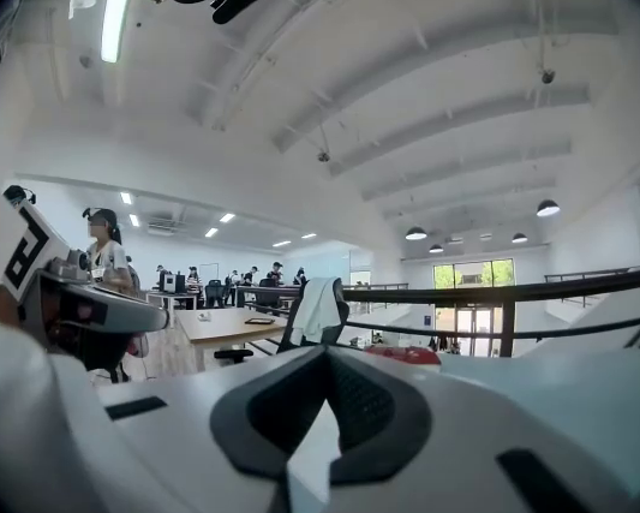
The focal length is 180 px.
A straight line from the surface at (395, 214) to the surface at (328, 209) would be two hundred fifty-five centimetres long.
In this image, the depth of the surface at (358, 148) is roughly three hundred thirty-two centimetres.
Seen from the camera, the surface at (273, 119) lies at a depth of two hundred fifty-four centimetres.
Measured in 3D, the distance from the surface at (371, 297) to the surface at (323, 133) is two hundred ninety-three centimetres.
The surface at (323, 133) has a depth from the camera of two hundred seventy-eight centimetres.
